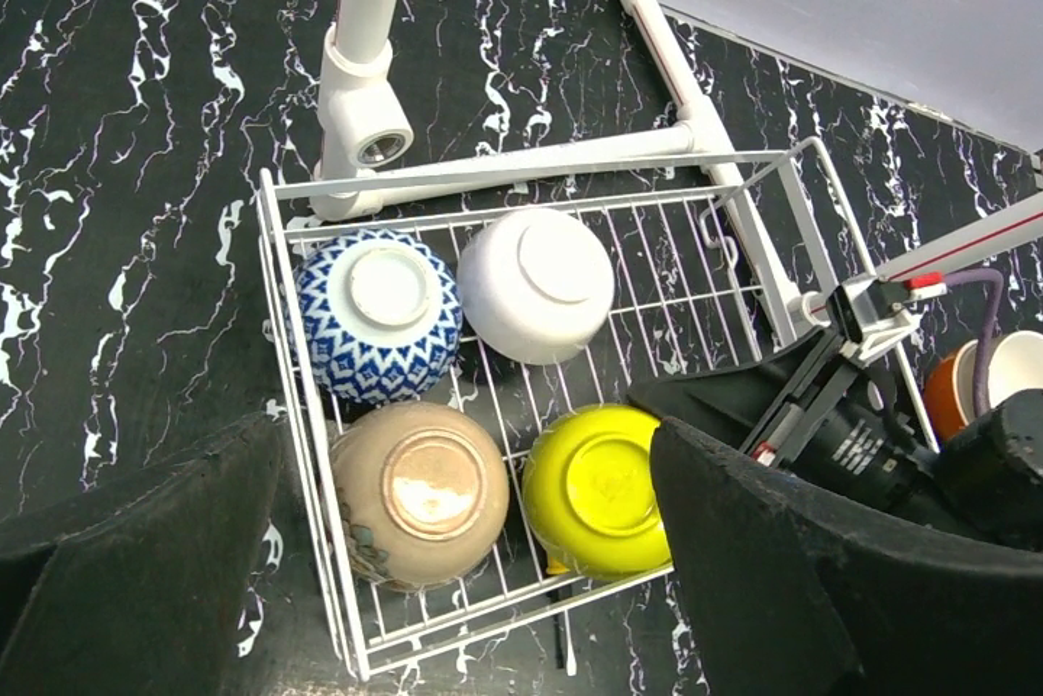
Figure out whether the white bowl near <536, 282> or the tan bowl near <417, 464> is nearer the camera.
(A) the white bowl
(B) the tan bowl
B

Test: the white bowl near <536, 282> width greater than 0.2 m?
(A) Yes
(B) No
B

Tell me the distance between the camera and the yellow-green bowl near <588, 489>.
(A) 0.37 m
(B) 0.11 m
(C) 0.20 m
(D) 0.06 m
A

